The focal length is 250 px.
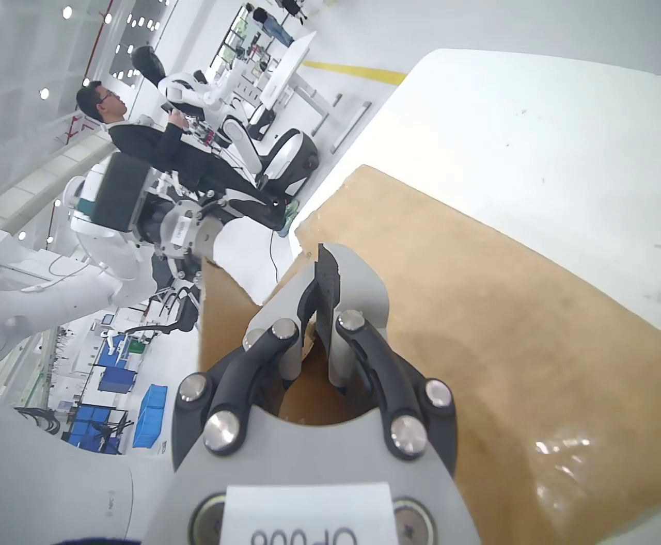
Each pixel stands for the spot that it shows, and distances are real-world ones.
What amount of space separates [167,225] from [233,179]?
5.437 ft

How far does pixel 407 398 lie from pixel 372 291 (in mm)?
39

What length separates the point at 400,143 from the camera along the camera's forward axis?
0.513 metres

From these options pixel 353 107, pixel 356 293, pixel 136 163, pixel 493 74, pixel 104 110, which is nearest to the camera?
pixel 356 293

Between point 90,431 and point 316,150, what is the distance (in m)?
5.949

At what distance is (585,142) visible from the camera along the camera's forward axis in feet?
0.817

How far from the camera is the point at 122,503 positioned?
36.6 centimetres

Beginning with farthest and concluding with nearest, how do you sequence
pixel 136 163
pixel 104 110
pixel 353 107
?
pixel 353 107 > pixel 104 110 > pixel 136 163

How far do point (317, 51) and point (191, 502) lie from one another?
5033mm

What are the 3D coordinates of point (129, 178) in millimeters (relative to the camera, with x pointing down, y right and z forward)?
(-73, -169, 209)

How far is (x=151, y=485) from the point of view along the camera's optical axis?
430 mm

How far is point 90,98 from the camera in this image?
48.00 inches

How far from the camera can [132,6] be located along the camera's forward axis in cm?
477.4

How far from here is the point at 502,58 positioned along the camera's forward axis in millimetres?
376

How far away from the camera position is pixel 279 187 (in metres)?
2.123

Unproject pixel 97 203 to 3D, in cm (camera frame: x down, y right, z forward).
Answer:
(-5.1, -19.3, 20.3)

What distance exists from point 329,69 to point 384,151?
10.684ft

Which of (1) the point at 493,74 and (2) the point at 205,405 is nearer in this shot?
(2) the point at 205,405

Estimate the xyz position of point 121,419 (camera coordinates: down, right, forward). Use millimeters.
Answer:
(2914, -3738, 4304)

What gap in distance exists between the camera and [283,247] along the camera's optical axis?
2141 millimetres

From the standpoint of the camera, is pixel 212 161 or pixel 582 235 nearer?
pixel 582 235

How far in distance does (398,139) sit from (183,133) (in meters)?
1.548

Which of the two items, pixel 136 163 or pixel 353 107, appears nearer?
pixel 136 163
